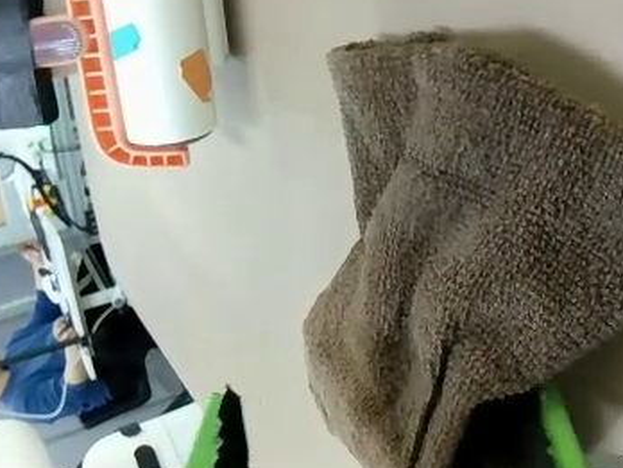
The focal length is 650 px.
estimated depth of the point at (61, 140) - 1.9 m
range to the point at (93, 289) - 2.2 m
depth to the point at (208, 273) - 0.4 m
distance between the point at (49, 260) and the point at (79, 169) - 0.5 m
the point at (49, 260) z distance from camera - 2.3 m
